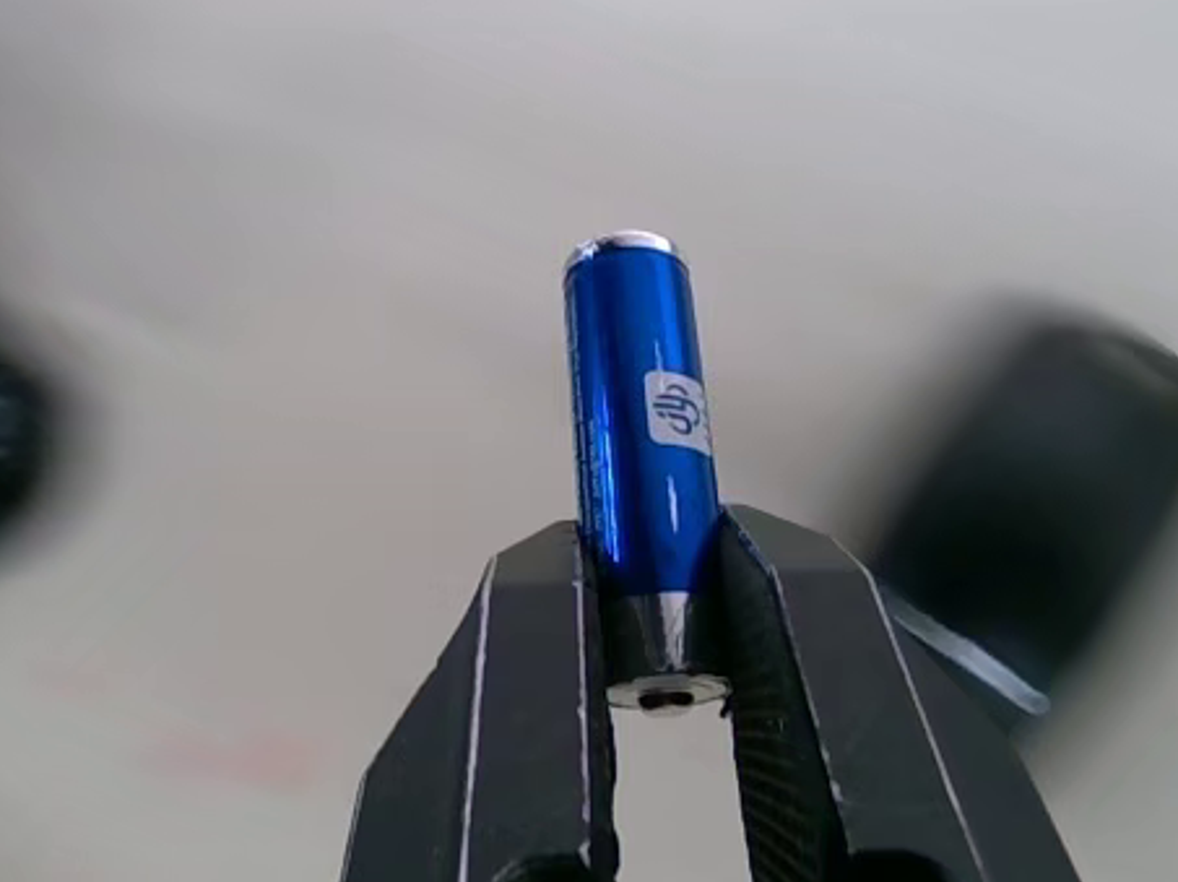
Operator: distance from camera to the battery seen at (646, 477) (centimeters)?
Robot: 10
